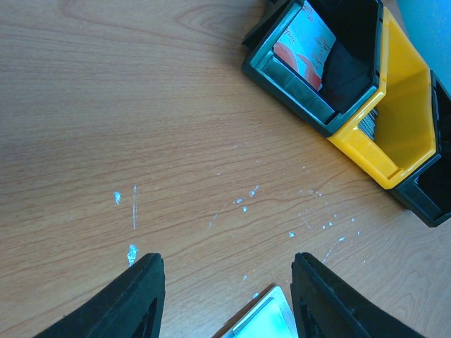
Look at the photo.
1. What is the depth gap between the gripper fingertips and the black bin at pixel <354, 20>, along the approach direction only? Use cm.
32.0 centimeters
2. Sideways move to line up with the black bin at pixel <354, 20>, please. Use cm.
right 16.0 centimeters
